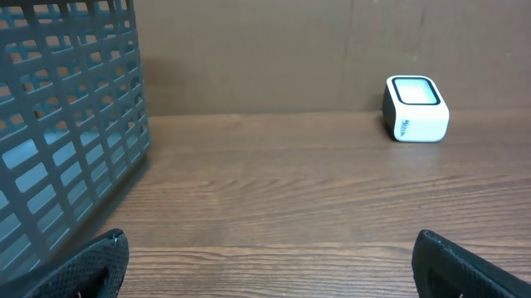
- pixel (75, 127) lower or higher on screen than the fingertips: higher
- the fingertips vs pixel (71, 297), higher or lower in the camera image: higher
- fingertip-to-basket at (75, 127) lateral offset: left by 7 in
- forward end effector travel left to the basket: 7 in
